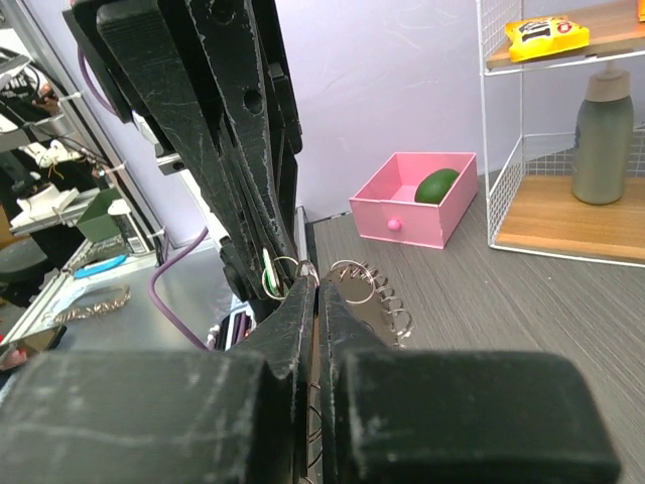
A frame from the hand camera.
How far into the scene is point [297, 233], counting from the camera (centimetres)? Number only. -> 73.6
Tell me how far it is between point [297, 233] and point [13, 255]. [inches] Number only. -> 51.9
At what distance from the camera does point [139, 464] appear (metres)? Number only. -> 0.029
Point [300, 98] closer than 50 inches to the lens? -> Yes.
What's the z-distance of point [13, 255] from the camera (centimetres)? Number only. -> 145.0
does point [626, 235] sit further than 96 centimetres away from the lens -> No.
